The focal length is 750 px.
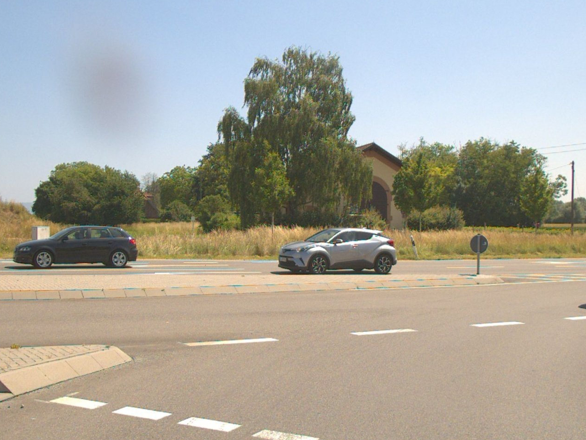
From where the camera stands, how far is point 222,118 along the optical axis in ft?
214

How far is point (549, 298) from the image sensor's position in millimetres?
19534

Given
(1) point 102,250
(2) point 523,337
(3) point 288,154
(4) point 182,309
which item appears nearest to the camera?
(2) point 523,337

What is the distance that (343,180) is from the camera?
6463 centimetres

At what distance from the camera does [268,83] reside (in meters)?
62.8

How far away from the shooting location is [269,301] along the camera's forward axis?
54.9 feet

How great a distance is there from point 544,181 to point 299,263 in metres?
29.3

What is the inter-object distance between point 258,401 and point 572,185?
6145 cm

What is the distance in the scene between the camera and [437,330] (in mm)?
12932

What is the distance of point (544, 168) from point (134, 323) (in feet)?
139

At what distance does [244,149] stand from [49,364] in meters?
60.2

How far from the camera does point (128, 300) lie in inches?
640

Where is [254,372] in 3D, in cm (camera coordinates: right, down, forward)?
(-44, 165, 847)

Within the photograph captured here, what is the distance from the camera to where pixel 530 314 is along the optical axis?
53.1ft

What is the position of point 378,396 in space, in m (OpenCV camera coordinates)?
(0.84, 1.65, 7.39)

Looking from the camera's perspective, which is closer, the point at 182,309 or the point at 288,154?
the point at 182,309

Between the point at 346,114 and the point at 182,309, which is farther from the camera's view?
the point at 346,114

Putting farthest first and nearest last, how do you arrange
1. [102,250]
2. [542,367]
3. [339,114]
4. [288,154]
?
1. [288,154]
2. [339,114]
3. [102,250]
4. [542,367]

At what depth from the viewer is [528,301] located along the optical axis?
1892 centimetres

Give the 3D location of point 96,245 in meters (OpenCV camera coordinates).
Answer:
(-6.76, 0.82, 25.40)

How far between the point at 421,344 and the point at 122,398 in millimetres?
5619

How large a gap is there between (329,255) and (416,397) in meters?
17.8
